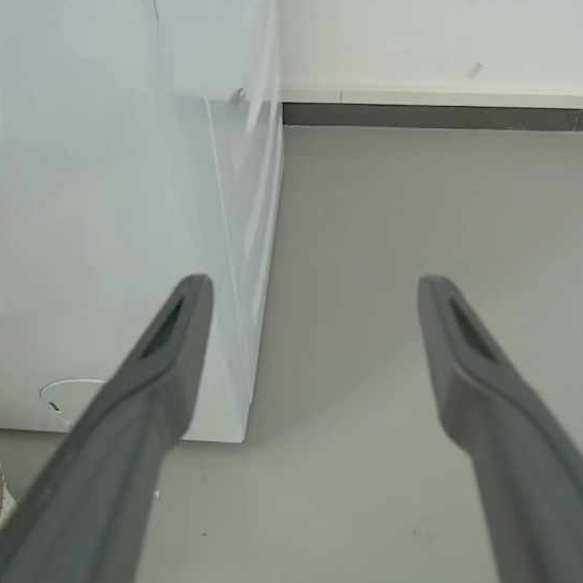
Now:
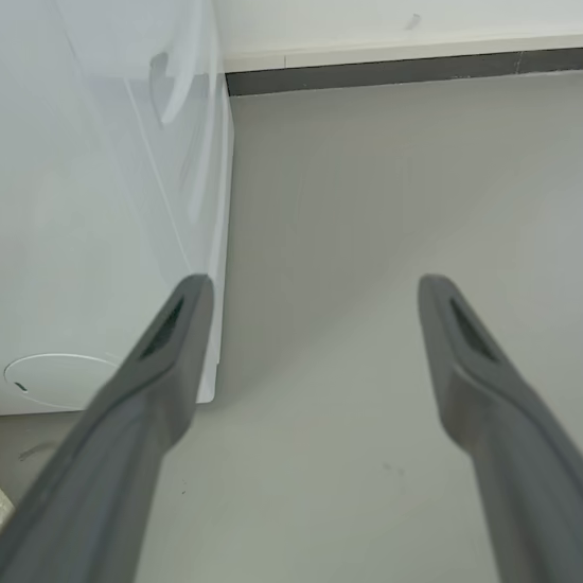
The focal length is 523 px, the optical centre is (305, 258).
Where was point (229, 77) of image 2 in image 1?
[285, 107]
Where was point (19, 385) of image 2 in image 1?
[53, 405]
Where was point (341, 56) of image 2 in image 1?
[398, 98]
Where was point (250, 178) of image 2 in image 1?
[297, 211]
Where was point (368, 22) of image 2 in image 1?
[429, 67]
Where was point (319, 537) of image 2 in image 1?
out of view
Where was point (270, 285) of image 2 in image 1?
[309, 324]
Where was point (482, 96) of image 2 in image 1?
[537, 151]
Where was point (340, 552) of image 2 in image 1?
out of view
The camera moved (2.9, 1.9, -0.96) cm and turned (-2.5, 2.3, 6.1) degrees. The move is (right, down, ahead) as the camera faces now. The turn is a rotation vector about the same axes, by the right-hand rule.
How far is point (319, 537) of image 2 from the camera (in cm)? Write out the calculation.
In image 1: out of view, so can't triangulate
Depth ≈ 44.2 cm
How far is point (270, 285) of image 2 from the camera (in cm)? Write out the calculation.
In image 1: (309, 324)
Lens distortion: small
With the camera's turn undone = (309, 324) rotated by (2.5, -2.3, -6.1) degrees = (294, 301)
Shift in x = 294 − 270 = 24 px
Pixels from centre = 294 − 305 = -11 px
Depth = (focal length × move right − pixels from centre × move ahead) ÷ shift = (523 × 2.9 − (-11) × (-0.96)) ÷ 24 = (1516.7 − 10.56) ÷ 24 = 1506.14 ÷ 24 = 62.8 cm
